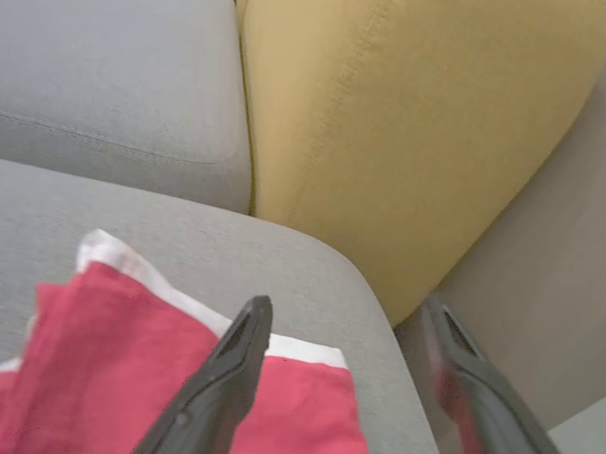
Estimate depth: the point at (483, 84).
14.9in
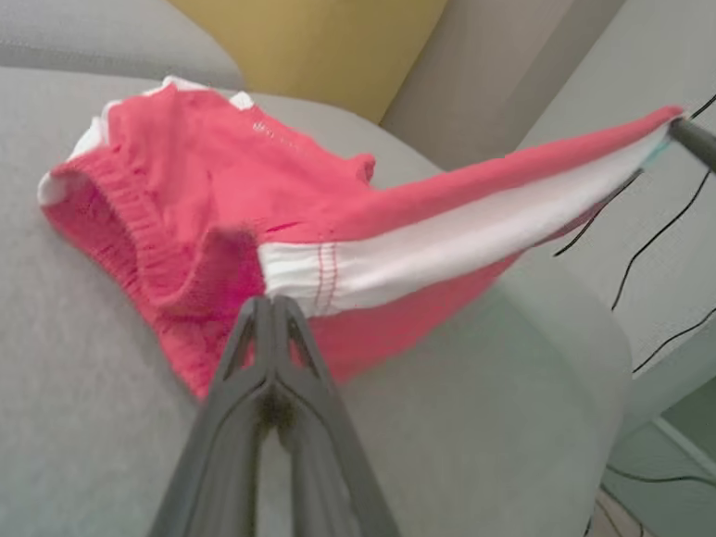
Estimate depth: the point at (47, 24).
18.2in
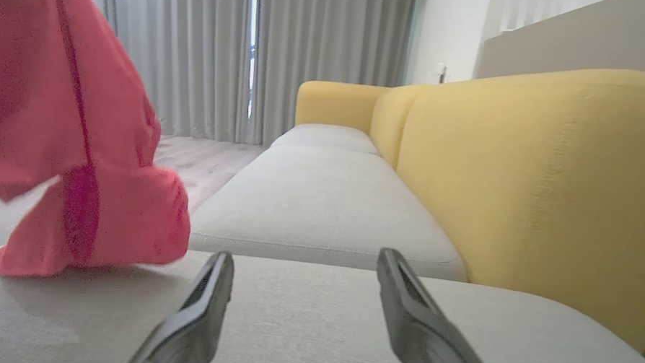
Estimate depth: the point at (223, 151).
130.3in
